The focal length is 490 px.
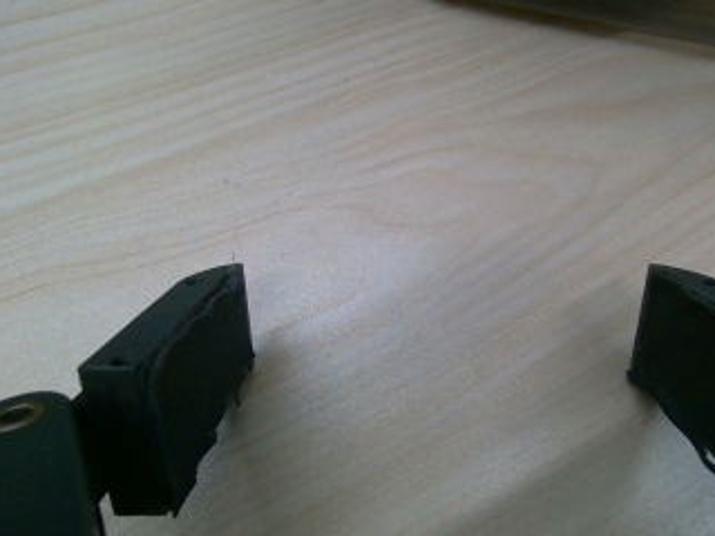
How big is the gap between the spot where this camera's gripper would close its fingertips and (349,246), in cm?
2.5

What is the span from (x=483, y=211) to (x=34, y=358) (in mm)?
107

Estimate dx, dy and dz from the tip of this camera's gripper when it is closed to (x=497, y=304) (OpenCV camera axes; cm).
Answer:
(1.2, 0.1, -0.5)

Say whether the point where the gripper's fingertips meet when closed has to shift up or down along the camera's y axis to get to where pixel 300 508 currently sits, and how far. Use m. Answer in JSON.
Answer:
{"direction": "down", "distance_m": 0.037}

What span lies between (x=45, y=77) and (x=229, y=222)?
0.08 meters

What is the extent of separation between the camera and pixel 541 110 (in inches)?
5.22

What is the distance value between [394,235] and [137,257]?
62 millimetres

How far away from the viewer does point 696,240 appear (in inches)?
4.31

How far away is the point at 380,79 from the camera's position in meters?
0.14

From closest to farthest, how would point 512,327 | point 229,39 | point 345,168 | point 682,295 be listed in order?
1. point 682,295
2. point 512,327
3. point 345,168
4. point 229,39

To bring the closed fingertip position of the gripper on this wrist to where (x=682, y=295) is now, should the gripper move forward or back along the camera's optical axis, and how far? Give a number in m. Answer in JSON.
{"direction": "back", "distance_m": 0.039}

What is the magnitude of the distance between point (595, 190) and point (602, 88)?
38mm

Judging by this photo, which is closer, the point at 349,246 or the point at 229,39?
the point at 349,246

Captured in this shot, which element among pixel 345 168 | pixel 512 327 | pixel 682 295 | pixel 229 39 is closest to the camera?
pixel 682 295

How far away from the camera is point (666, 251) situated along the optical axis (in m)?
0.11

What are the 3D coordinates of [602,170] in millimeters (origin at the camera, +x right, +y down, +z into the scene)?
(64, -25, 121)

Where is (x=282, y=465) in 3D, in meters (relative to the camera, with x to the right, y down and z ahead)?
(-0.014, 0.038, 0.095)

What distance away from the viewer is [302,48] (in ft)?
0.50

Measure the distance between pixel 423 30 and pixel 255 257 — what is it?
92mm

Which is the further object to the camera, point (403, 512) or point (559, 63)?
point (559, 63)

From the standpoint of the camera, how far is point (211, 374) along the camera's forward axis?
0.08m

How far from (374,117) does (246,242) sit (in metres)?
0.05

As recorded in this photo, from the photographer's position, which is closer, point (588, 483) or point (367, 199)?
point (588, 483)

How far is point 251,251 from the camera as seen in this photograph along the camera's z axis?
0.12m

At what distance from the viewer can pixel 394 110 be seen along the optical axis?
13.7 centimetres

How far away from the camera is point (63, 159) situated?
13.7 cm

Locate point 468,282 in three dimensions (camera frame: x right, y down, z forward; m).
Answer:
(0.026, 0.003, 0.110)
